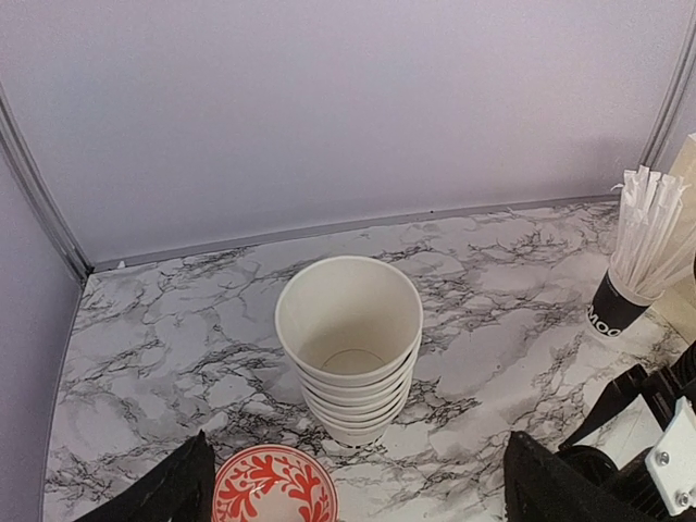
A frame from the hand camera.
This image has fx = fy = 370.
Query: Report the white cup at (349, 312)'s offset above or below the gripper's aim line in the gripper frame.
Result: down 5.7 centimeters
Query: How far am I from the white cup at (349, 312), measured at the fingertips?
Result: ~18.2 centimeters
